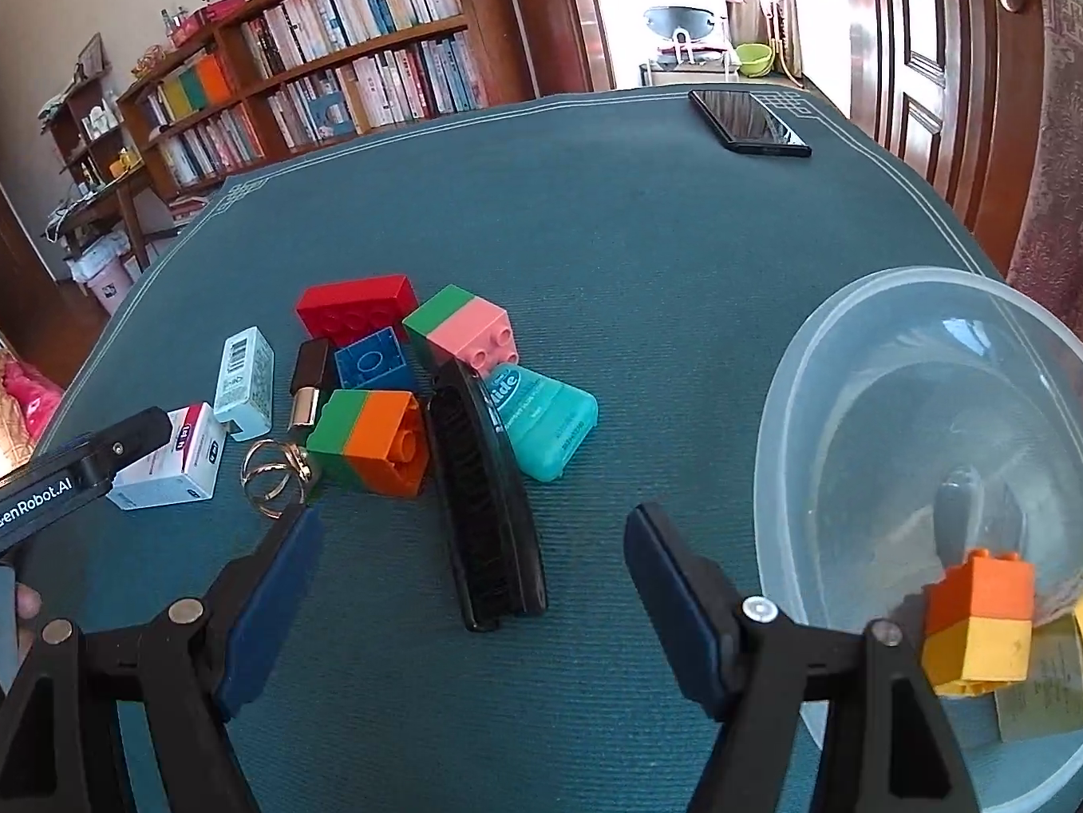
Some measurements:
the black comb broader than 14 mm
yes
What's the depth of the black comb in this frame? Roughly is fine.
157 mm
